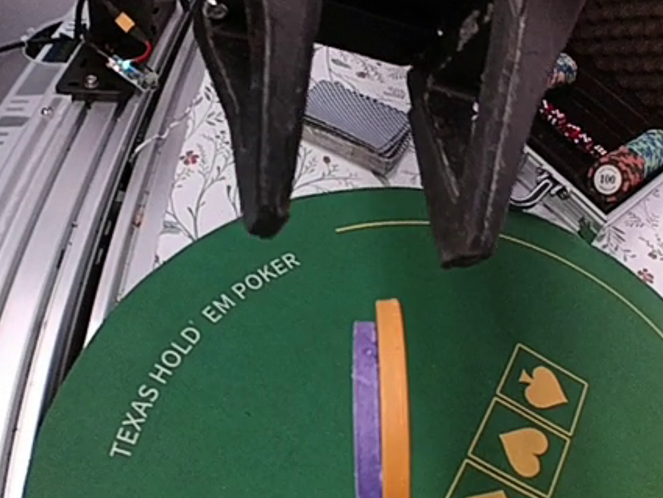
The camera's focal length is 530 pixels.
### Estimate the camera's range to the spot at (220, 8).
5.0 inches

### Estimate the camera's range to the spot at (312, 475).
9.9 inches

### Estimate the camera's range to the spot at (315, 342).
11.9 inches

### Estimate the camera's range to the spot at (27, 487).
8.6 inches

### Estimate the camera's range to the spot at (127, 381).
10.4 inches

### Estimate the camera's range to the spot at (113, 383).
10.4 inches

